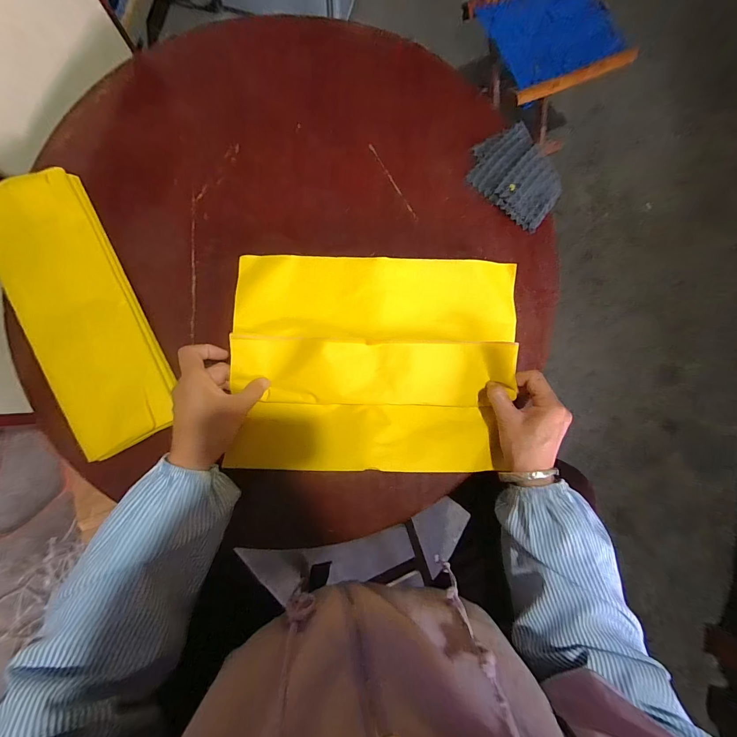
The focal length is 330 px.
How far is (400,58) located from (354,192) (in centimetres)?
21.3

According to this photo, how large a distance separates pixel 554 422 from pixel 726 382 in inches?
44.56

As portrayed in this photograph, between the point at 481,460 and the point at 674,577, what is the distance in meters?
1.21

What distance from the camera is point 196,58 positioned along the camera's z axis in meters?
0.49

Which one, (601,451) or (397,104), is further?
(601,451)

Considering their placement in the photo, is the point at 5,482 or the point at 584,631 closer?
the point at 584,631

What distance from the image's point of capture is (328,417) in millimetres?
400

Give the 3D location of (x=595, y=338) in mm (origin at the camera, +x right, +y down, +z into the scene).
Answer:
(715, -95, 1026)

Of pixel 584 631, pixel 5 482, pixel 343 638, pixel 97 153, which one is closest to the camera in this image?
pixel 343 638

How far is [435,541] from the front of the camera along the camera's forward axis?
0.93 meters

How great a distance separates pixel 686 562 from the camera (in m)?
1.02

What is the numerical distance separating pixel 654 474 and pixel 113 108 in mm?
1537

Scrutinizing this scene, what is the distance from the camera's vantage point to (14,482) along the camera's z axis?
864mm

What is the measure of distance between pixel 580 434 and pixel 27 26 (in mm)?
1363

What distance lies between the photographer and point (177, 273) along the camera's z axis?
1.437 feet

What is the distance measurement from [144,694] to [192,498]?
0.528 feet

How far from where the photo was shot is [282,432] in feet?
1.31

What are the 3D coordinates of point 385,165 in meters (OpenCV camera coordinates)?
(0.024, -0.293, 0.471)

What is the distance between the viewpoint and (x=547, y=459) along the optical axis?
0.37 metres

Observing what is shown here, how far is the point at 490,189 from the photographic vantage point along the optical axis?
46.5cm

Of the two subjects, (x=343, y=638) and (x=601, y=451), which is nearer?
(x=343, y=638)

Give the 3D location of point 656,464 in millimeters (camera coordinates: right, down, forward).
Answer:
(897, 300, 1017)

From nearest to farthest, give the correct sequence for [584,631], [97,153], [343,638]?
[343,638]
[584,631]
[97,153]
